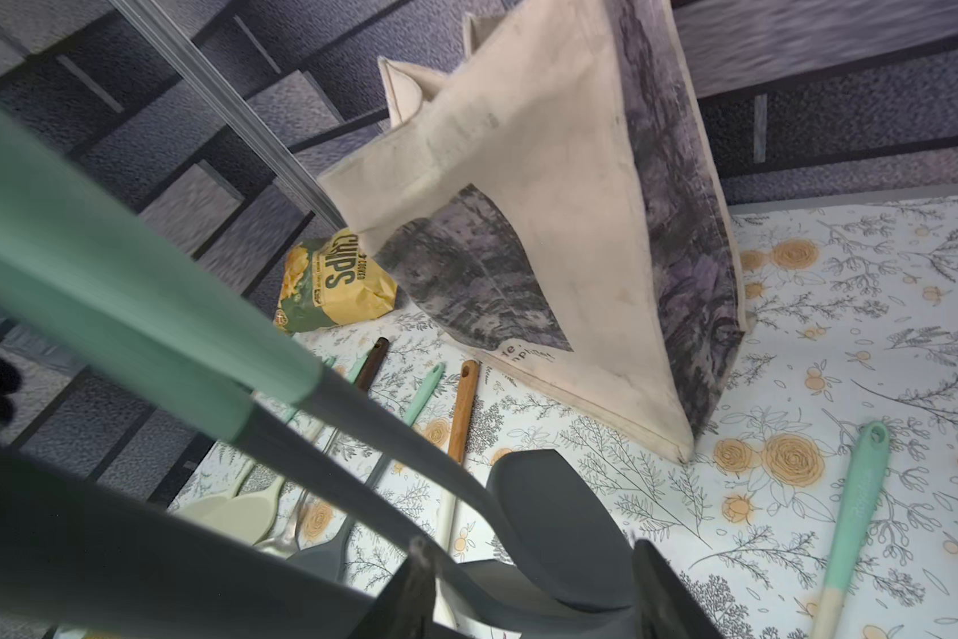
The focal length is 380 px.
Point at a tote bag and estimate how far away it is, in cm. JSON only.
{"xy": [535, 204], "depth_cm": 23.8}
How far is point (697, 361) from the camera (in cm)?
33.5
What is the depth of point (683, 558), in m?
0.293
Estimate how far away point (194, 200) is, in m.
0.650
